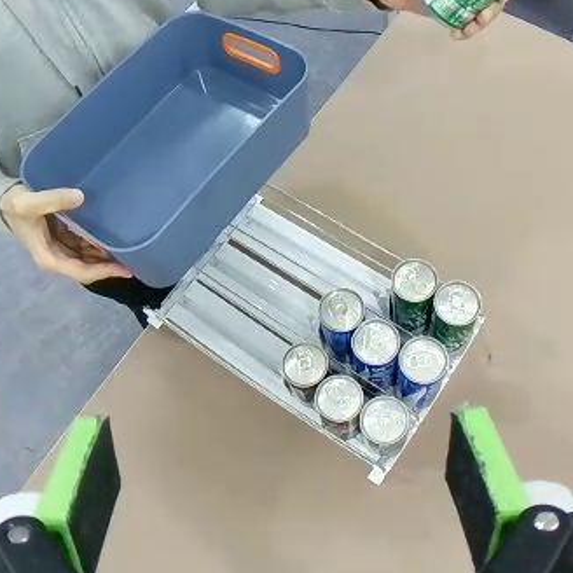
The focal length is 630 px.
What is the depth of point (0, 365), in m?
1.815
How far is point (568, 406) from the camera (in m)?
0.720
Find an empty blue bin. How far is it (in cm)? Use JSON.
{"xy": [170, 138], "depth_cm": 71.7}
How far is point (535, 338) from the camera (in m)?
0.768
